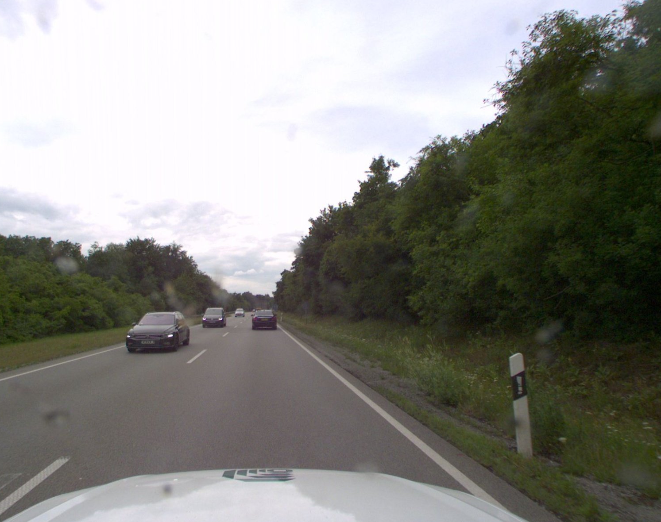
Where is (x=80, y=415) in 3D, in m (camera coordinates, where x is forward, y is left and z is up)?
(5.41, 3.56, -2.16)

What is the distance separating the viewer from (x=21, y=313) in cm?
2723

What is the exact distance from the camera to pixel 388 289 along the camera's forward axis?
20762 mm

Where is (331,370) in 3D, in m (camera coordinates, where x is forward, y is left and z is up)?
(10.30, 0.03, -2.62)

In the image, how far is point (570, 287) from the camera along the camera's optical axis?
9462mm

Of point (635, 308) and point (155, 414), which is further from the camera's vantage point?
point (635, 308)

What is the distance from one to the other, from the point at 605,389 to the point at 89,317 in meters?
43.0

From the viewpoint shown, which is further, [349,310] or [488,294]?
[349,310]

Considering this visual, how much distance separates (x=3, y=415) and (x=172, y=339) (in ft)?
33.8

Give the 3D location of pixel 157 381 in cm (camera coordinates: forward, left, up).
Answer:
(833, 365, -250)

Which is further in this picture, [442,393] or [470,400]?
[442,393]

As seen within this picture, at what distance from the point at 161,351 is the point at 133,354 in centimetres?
128

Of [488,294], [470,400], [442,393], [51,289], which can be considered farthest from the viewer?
[51,289]

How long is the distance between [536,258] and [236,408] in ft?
24.7

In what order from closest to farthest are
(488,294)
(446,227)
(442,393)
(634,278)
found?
(442,393) → (634,278) → (488,294) → (446,227)

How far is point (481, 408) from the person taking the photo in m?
6.47

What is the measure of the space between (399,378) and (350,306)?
70.4 ft

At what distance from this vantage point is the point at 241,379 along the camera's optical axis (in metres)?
8.89

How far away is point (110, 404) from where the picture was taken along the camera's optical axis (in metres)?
6.21

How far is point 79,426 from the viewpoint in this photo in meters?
4.93

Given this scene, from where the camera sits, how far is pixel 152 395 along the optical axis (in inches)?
274

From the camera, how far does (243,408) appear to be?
6.26 metres

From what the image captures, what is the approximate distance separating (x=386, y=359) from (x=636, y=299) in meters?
5.83
